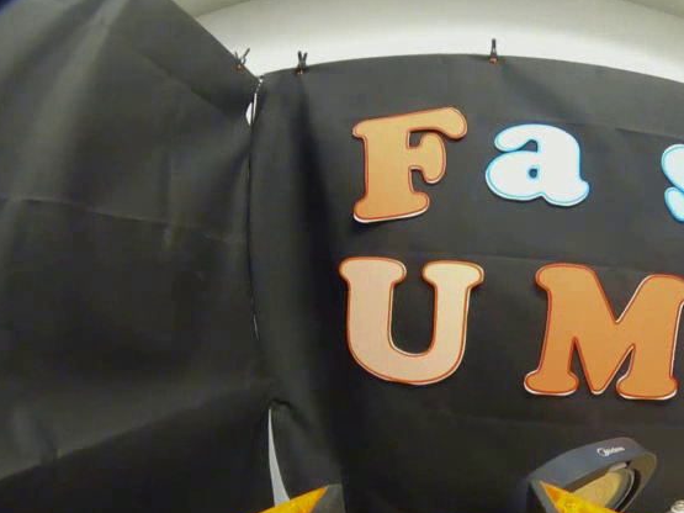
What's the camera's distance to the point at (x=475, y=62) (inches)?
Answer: It's roughly 34.8 inches from the lens.
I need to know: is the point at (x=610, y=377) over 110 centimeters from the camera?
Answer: No
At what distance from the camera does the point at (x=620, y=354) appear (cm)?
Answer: Depth: 63.6 centimeters.
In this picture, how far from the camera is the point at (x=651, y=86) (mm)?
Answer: Approximately 708 millimeters.
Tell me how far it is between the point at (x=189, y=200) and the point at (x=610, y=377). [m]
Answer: ~0.980 meters
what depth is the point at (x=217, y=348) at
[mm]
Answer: 804 millimeters or so.
